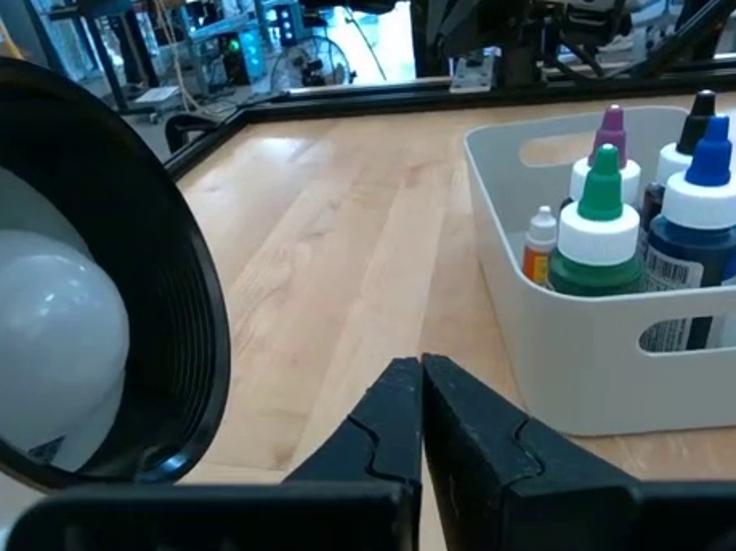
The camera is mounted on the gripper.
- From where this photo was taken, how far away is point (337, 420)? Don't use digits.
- Twenty-five centimetres.
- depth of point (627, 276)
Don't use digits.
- Nineteen centimetres.
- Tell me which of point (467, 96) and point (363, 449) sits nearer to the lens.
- Point (363, 449).
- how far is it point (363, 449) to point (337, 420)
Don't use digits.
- Nineteen centimetres.
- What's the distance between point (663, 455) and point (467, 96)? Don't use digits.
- Fifty-two centimetres.
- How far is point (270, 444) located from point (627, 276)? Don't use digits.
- Seventeen centimetres.
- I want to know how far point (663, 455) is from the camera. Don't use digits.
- Twenty-one centimetres.
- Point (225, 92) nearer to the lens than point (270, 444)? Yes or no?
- No.
